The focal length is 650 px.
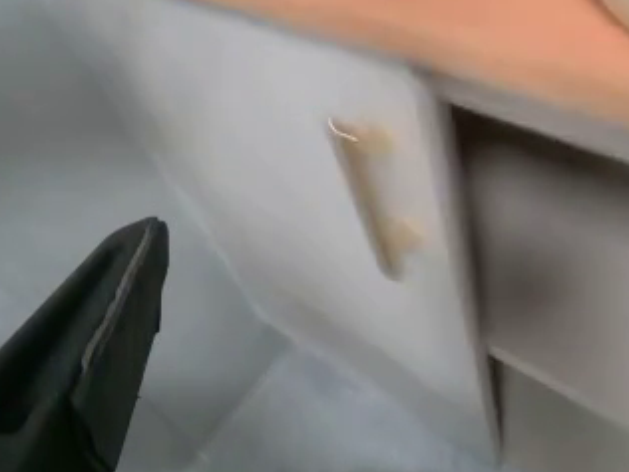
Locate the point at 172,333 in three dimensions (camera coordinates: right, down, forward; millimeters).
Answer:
(-191, 135, 914)

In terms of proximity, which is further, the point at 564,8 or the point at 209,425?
the point at 209,425

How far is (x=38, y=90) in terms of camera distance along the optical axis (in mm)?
614

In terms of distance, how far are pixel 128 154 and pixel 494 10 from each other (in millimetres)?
486

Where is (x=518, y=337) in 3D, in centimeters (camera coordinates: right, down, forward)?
(18.5, 9.2, 57.2)

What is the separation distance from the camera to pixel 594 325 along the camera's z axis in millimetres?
547

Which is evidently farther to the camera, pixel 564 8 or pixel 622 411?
pixel 622 411

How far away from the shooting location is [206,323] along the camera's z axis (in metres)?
0.94

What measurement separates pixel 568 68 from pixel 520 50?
0.03 metres

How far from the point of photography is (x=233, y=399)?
1049mm

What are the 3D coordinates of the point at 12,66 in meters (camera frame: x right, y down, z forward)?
(-0.257, -0.146, 0.591)

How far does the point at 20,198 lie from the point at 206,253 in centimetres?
29.0

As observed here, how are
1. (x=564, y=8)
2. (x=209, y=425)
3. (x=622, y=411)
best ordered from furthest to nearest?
(x=209, y=425) > (x=622, y=411) > (x=564, y=8)

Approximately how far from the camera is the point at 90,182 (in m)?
0.68

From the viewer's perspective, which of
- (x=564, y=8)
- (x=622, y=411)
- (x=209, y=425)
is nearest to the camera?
(x=564, y=8)

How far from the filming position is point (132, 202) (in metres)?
0.73

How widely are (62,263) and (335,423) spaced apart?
50.6 centimetres

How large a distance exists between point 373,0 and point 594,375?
37.4cm

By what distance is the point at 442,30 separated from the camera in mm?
299

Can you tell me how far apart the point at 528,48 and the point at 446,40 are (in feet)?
0.12

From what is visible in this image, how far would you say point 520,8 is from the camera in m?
0.29

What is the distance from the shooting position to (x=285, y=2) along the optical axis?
35.2 centimetres
